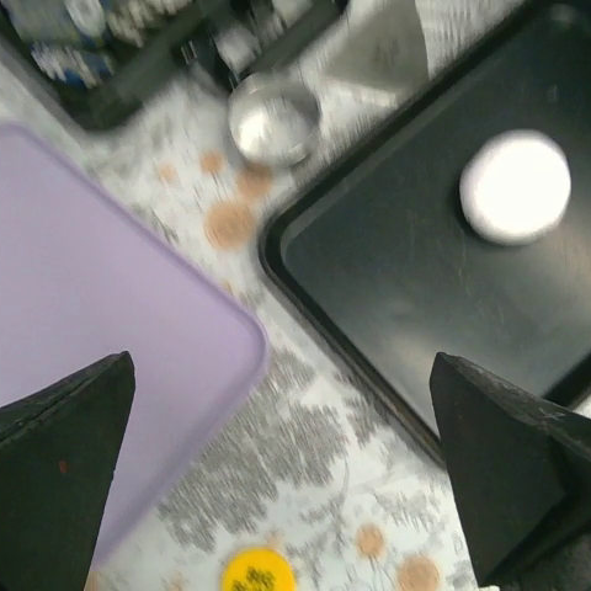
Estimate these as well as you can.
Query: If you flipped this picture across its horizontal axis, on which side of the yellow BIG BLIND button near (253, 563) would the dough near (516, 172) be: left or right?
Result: right
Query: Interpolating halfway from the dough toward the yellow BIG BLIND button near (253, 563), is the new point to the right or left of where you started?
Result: left
